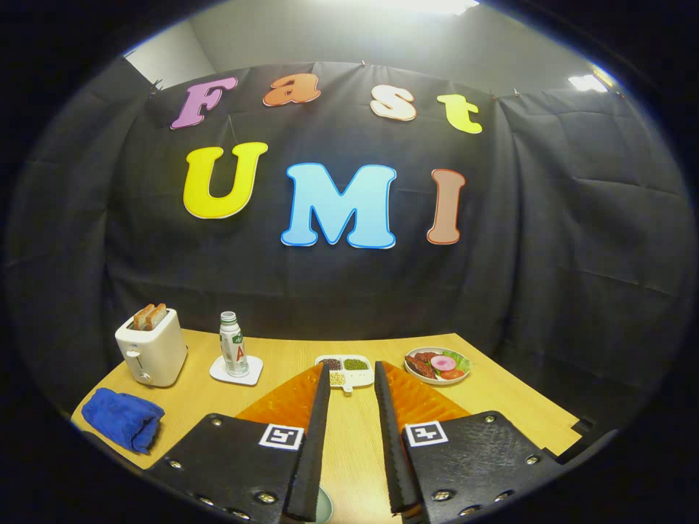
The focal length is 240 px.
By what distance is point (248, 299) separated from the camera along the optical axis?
76.6 centimetres

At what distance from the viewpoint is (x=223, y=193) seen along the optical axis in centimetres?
71.2

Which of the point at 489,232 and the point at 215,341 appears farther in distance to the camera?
the point at 489,232

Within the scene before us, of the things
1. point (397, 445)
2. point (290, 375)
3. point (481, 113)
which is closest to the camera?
point (397, 445)

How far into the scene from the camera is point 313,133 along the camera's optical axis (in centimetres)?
74.3

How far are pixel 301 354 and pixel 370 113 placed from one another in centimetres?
103.6

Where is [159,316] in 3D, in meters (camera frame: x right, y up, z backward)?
(-0.493, -0.153, -0.455)

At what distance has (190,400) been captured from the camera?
36.5 centimetres

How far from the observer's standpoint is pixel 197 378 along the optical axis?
0.460 meters

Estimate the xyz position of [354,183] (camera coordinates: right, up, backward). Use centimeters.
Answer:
(1.8, 31.3, -78.2)

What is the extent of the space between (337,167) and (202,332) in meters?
0.848

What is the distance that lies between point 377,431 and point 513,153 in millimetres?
1378

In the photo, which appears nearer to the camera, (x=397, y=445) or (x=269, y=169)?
(x=397, y=445)

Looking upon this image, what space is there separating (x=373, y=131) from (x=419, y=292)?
2.396ft

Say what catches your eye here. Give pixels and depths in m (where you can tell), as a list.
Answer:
- blue cloth (123,418)
- wooden table (289,364): 0.627 m
- white coaster (223,371): 0.506 m

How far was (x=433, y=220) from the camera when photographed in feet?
2.785

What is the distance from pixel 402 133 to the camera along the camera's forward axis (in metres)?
0.793

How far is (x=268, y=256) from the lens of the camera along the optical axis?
0.763 metres
